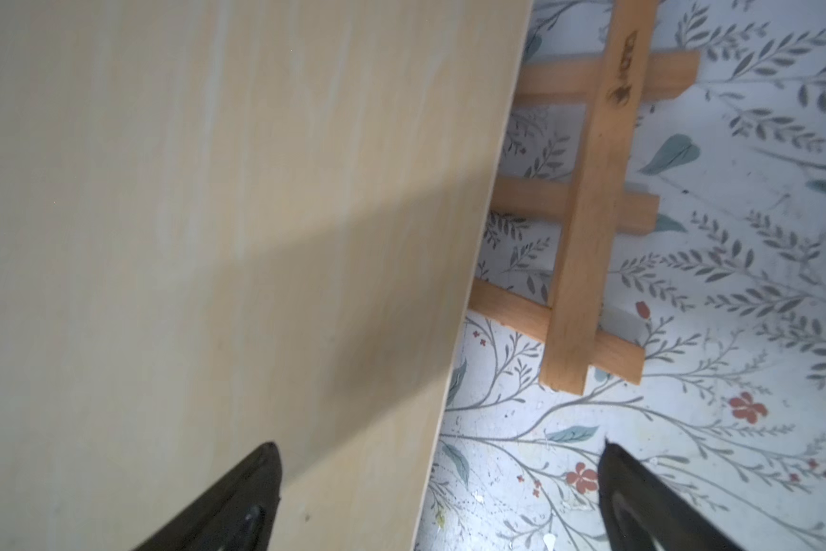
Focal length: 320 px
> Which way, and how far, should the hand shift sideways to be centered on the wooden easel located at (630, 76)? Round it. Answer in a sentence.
Lining my fingers up with the wooden easel located at (630, 76) takes a sideways move of 4 in right.
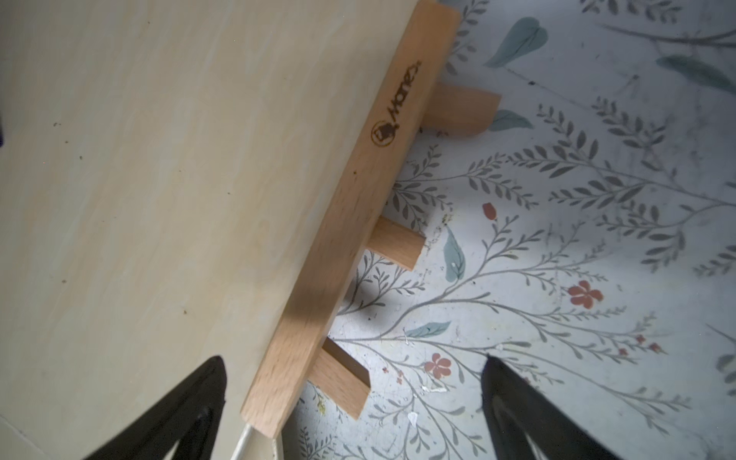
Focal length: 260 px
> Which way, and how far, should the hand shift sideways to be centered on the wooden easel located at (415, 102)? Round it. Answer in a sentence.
Lining my fingers up with the wooden easel located at (415, 102) takes a sideways move of 1 in right.
